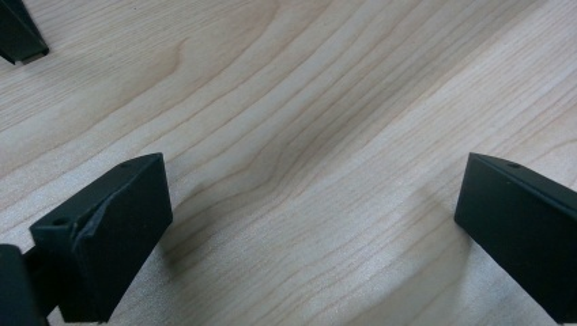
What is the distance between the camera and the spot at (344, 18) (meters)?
0.174 meters
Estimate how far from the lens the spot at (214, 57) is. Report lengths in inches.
6.2 inches
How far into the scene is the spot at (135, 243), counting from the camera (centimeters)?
7.3 centimeters
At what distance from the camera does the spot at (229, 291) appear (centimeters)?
11.5 centimeters
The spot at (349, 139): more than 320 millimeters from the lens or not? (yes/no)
no
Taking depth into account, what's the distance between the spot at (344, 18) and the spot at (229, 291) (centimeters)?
15.9 centimeters
